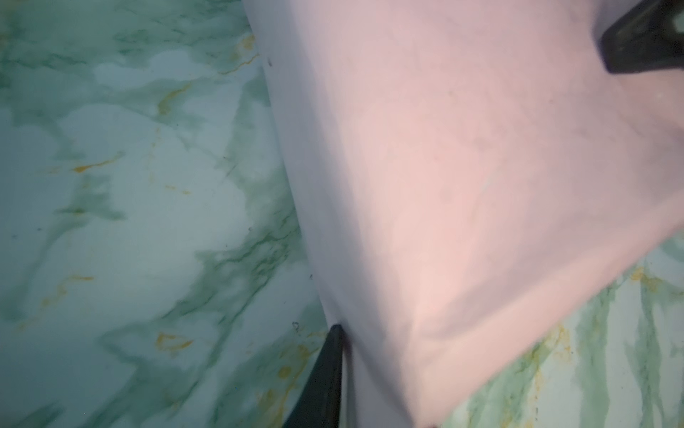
1. At what distance from the camera does the surface at (135, 353) appear?
A. 1.6 in
B. 3.5 in
C. 2.4 in
B. 3.5 in
2. Which is closest to the camera between the surface at (559, 393) and the surface at (103, 239)?
A. the surface at (103, 239)
B. the surface at (559, 393)
A. the surface at (103, 239)
3. what is distance of the surface at (164, 184) to the camera
A. 4.0 in
B. 2.4 in
C. 6.5 in
A. 4.0 in
